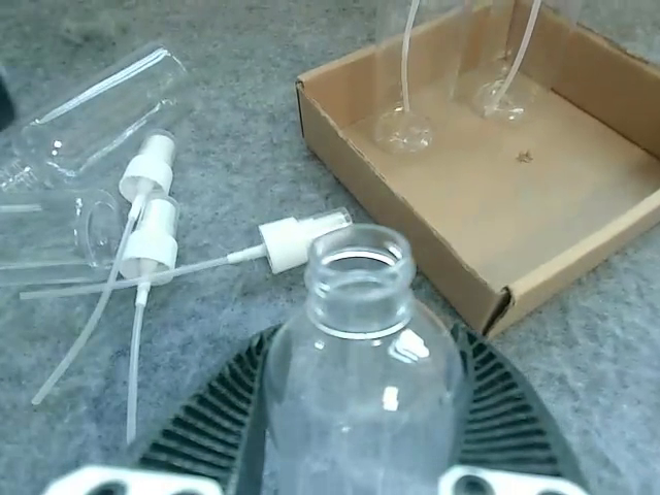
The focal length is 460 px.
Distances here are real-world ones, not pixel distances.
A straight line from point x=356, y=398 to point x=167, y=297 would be 5.5 in long.
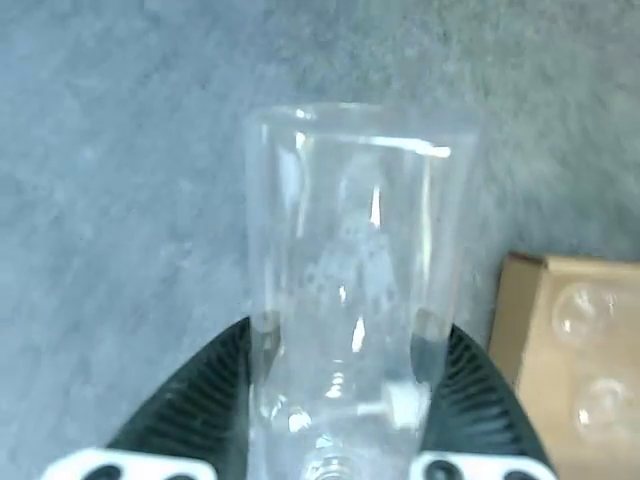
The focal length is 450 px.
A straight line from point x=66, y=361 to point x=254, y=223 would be 4.8 in long.
